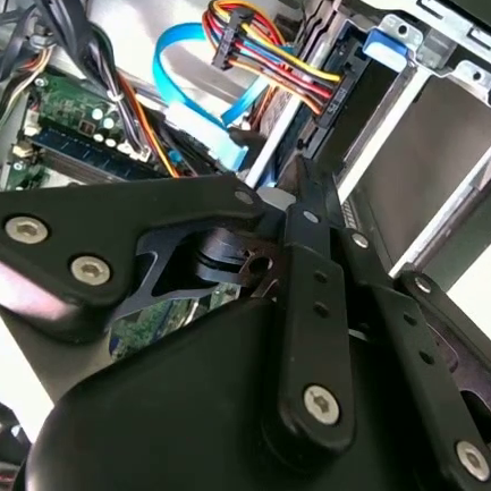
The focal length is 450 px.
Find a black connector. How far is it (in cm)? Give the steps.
Pixel: (243, 15)
Opposite edges: (218, 67), (245, 8)
Apparent size = √((245 − 218)² + (67 − 8)²) = 65 px
Actual size ≈ 2.4 cm
Distance from the camera = focal length × actual size ÷ apparent size = 450 × 2.4 ÷ 65 = 16.6 cm
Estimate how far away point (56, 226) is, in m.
0.07
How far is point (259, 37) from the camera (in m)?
0.17
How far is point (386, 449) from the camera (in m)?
0.07
